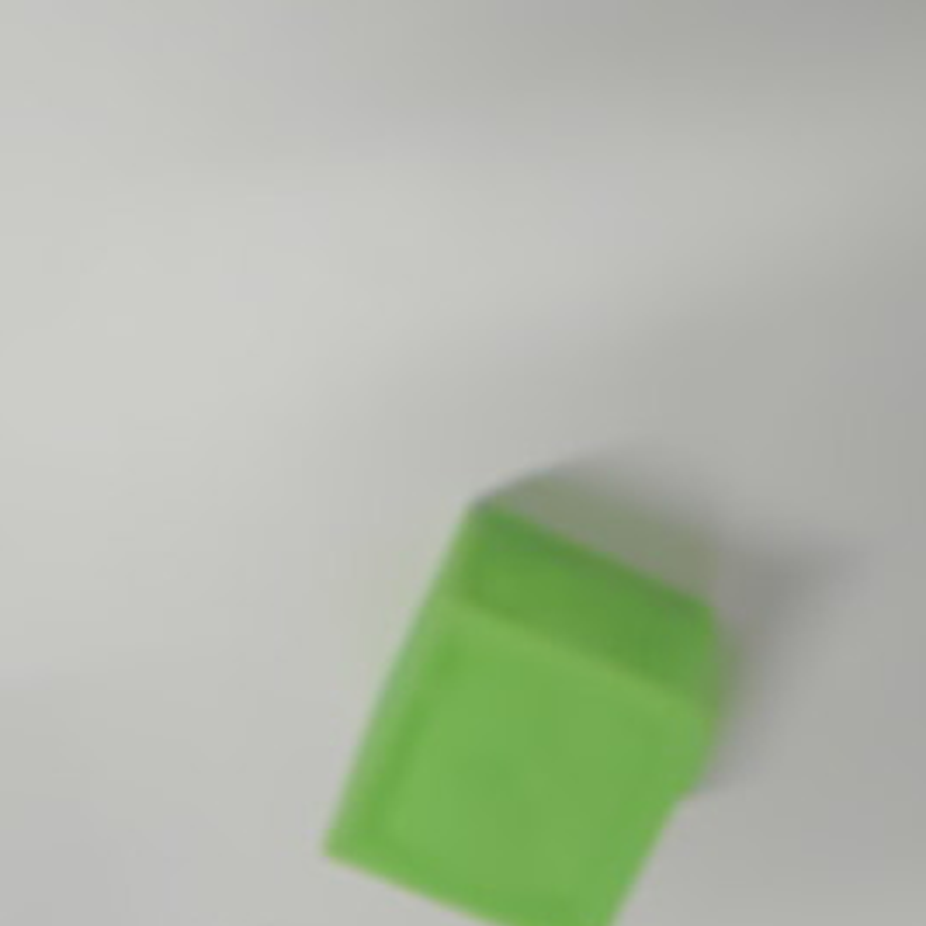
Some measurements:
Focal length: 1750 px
**How wide does the hand have to open to take the small bright green plastic cube, in cm? Leave out the unit.**
5.5

